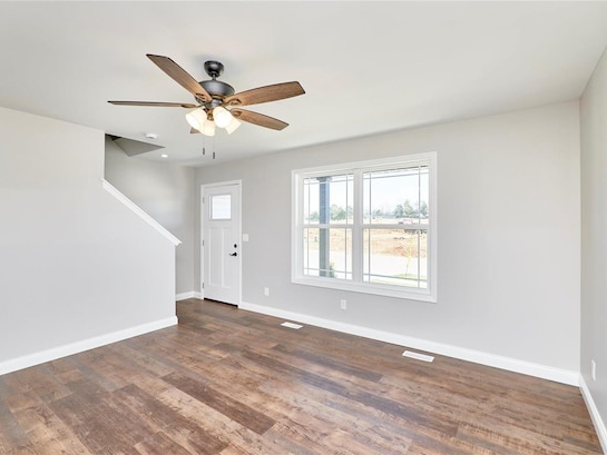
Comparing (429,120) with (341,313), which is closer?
(429,120)

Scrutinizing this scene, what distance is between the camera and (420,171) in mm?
3474

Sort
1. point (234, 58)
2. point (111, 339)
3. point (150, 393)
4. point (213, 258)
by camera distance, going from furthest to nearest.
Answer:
1. point (213, 258)
2. point (111, 339)
3. point (150, 393)
4. point (234, 58)

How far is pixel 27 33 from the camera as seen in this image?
1691mm

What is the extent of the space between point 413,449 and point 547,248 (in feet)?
6.80

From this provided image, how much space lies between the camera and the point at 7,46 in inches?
70.8

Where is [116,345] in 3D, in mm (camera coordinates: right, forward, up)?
(-2087, 3370, -1314)

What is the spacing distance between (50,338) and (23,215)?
1235 millimetres

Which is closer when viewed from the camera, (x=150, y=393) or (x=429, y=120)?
(x=150, y=393)

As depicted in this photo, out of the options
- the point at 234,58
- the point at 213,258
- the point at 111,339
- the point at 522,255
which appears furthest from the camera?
the point at 213,258

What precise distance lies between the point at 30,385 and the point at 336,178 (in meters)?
3.73

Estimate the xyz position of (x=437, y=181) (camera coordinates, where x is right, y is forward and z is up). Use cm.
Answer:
(140, 329, 48)

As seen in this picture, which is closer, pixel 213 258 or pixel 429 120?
pixel 429 120

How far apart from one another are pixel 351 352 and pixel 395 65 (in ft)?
8.91

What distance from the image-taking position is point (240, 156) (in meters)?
4.76

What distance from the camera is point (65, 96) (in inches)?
98.1

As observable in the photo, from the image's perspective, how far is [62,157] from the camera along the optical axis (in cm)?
309

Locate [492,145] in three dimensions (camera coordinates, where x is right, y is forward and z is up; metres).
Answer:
(1.80, 3.01, 0.79)

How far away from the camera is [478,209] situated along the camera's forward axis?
3086mm

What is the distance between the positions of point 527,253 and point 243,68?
286cm

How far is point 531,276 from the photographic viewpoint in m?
2.84

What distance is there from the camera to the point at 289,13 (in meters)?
1.56

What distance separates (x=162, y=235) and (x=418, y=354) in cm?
335
